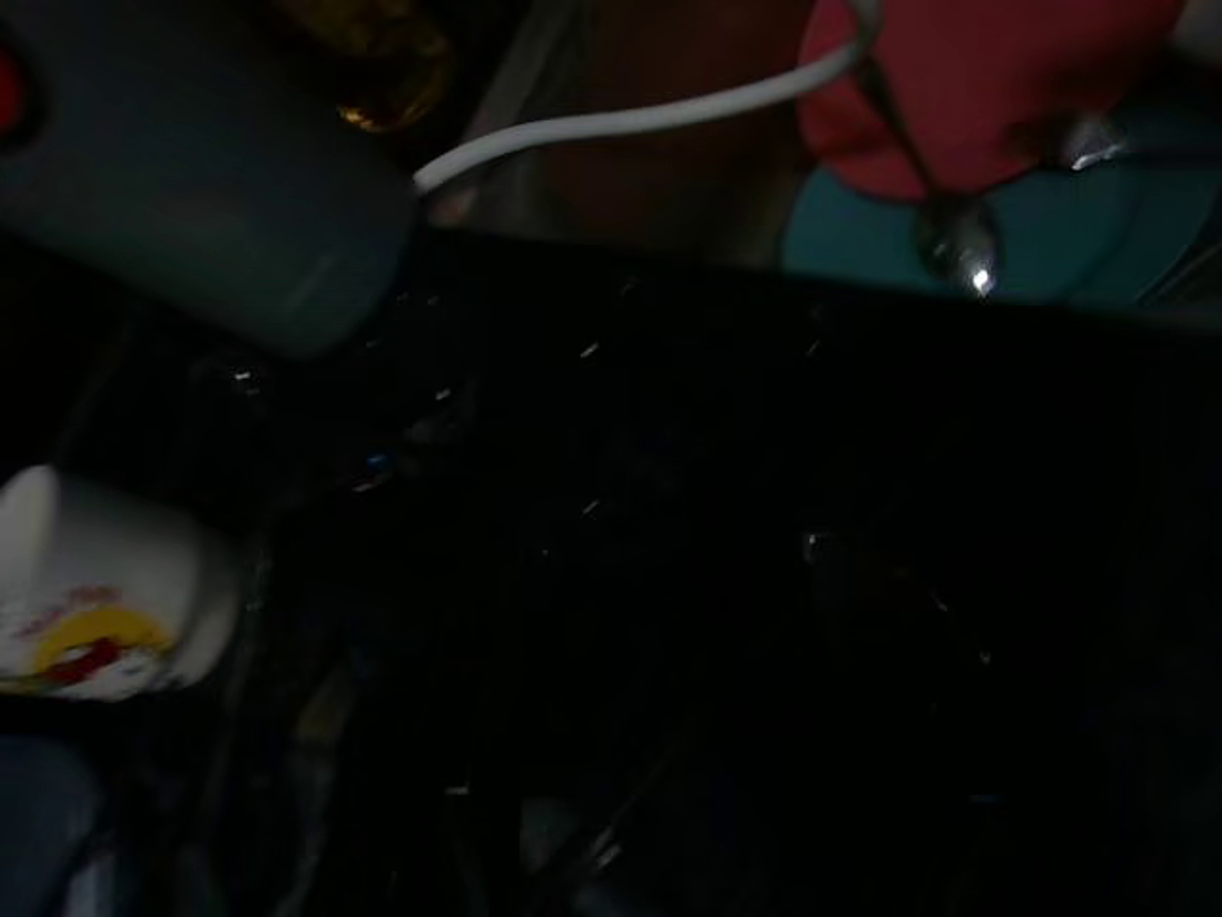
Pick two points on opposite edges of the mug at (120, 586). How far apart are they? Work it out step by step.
True size ≈ 8.2 cm
Edge pixels: (120, 493), (120, 698)
Size in the image = 698 - 493 = 205 px
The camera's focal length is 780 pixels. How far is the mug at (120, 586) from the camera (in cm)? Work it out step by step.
Distance from the camera = focal length · true size / size in the image = 780 · 8.2 / 205 = 31.2 cm
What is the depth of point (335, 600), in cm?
29.9
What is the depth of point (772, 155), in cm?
51.7
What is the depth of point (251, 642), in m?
0.317
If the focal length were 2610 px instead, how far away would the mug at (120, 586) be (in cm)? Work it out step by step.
Distance from the camera = focal length · true size / size in the image = 2610 · 8.2 / 205 = 104.4 cm
